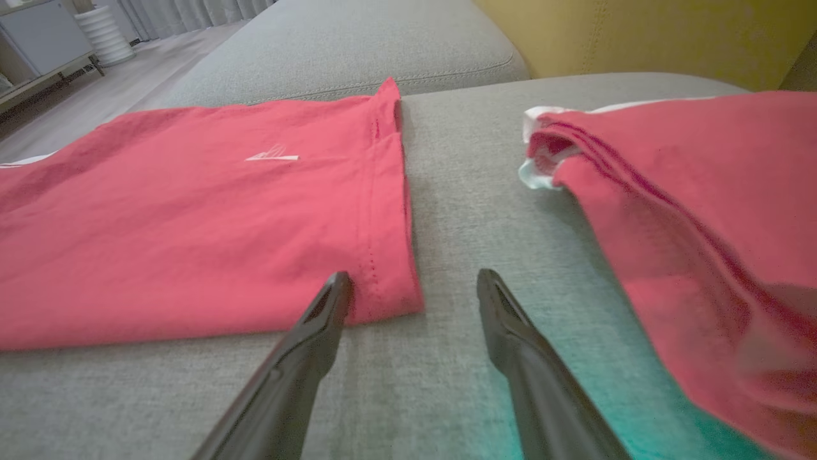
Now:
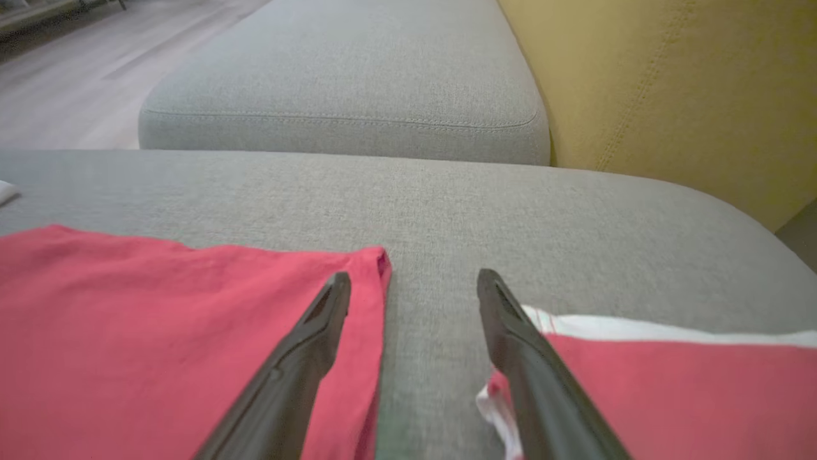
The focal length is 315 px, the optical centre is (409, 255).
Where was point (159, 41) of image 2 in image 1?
[142, 95]
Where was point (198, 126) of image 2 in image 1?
hidden
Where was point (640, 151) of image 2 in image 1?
[614, 60]
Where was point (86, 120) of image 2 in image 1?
hidden
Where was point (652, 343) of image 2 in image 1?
[649, 103]
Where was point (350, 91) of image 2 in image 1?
[341, 65]
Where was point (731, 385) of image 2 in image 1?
[717, 104]
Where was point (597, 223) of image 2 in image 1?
[587, 93]
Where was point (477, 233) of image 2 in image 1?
[485, 112]
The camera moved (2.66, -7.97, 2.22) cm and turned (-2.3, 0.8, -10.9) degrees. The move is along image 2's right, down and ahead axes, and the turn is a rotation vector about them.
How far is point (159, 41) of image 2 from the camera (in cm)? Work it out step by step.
Match in image 1: (142, 95)
Lens distortion: too large to triangulate
Depth ≈ 155.3 cm
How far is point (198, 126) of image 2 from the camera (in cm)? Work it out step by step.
Match in image 1: hidden, so can't triangulate
Depth ≈ 36.9 cm
